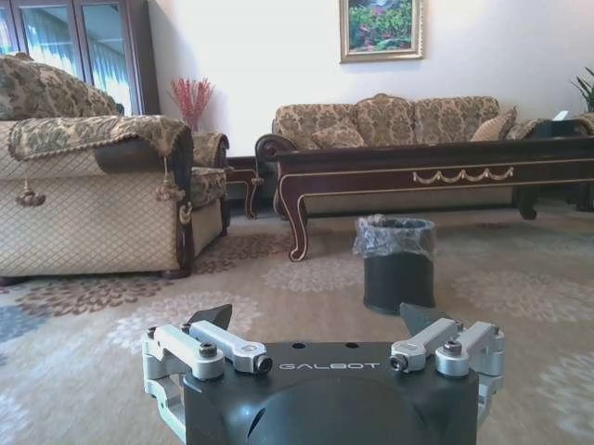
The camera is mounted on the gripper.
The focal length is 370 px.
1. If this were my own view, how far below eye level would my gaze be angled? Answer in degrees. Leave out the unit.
10
